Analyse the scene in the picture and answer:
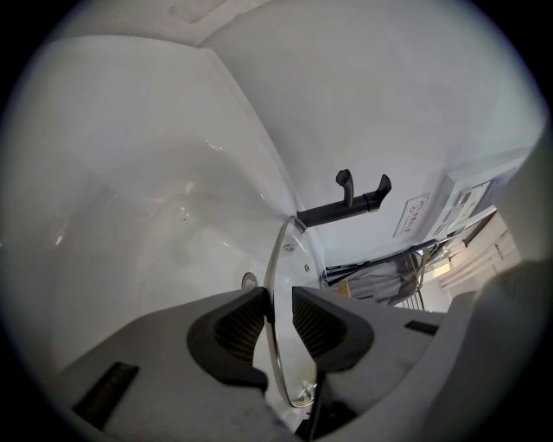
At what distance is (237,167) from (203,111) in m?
0.066

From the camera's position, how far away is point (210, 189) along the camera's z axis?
14.9cm

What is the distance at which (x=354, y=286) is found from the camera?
79.8cm

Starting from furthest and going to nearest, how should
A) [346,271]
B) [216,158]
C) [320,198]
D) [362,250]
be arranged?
[346,271] → [362,250] → [320,198] → [216,158]

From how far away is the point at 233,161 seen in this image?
0.128 m

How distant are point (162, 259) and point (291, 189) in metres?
0.260

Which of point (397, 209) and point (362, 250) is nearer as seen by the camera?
point (397, 209)

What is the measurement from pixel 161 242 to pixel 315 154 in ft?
1.006

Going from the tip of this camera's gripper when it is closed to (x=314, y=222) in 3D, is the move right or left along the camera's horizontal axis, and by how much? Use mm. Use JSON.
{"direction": "right", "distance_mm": 76}

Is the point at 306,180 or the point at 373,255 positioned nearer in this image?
the point at 306,180

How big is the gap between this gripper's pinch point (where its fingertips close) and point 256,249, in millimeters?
168

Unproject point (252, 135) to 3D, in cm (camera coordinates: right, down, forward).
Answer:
(-3.6, -12.5, 16.7)

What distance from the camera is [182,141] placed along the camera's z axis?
0.074 metres

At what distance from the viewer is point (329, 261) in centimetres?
64.9

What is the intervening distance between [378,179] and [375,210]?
0.433 feet

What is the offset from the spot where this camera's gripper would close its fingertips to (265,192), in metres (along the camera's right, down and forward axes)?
(-0.025, -0.095, 0.075)

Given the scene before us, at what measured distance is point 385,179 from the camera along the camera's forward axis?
0.578 ft

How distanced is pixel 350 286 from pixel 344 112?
99.9 centimetres

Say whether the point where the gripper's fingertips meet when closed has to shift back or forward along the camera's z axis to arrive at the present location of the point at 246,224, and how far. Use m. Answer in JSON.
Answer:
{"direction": "forward", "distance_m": 0.102}

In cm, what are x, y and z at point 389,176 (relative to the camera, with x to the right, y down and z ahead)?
(31.4, -12.8, 28.9)

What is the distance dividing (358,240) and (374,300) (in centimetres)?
59.6

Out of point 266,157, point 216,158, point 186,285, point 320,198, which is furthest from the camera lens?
point 320,198

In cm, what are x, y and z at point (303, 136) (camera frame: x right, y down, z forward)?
(5.2, -16.9, 22.9)

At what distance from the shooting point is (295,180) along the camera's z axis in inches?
11.79

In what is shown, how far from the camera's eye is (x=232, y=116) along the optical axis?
12.7 centimetres

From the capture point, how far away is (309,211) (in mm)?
293

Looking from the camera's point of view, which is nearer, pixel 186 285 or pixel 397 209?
pixel 186 285
